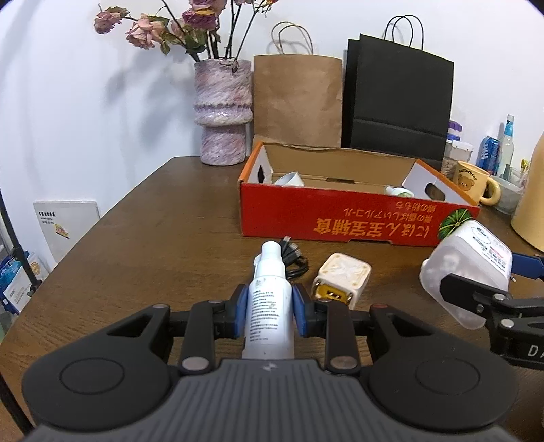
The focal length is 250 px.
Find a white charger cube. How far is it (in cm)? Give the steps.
Location: (342, 275)
Endpoints: (317, 271), (364, 289)
Span in the image = √((364 - 317)² + (289 - 271)²) = 50 px
Real span ≈ 4.2 cm
Depth = focal length × real span / span in the image = 250 × 4.2 / 50 = 21.0 cm
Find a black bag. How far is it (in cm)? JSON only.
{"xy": [398, 102], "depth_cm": 46.4}
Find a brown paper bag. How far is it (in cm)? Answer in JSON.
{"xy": [298, 102], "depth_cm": 52.5}
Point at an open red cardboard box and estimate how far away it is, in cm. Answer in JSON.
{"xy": [340, 223], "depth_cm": 29.2}
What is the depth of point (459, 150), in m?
0.501
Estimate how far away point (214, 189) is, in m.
0.439
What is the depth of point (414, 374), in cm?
4.9
